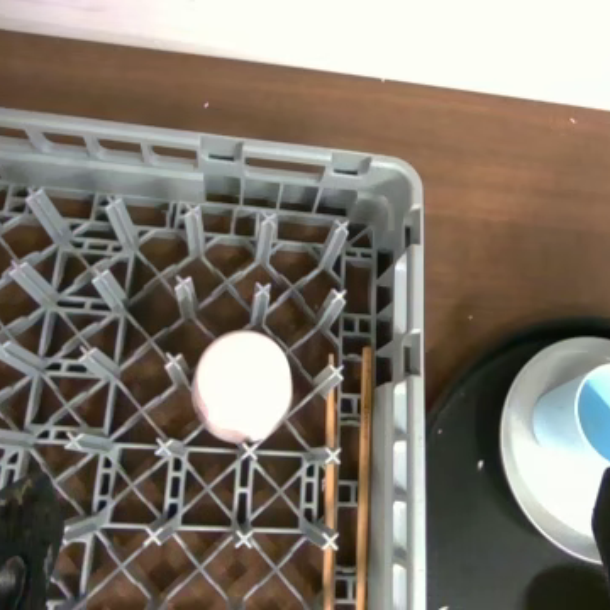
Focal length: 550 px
fingers to the pale round plate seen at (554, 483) how far
Measure in centimeters.
Around 43.0 centimeters
What direction, left or right, puts the gripper in line with the blue cup?
Right
Say whether the large round black plastic tray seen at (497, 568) is less than 20 centimeters from the pincer tips.
No
If the end effector travels 60 centimeters straight along where it's pointed, does it stop short of the blue cup?
No
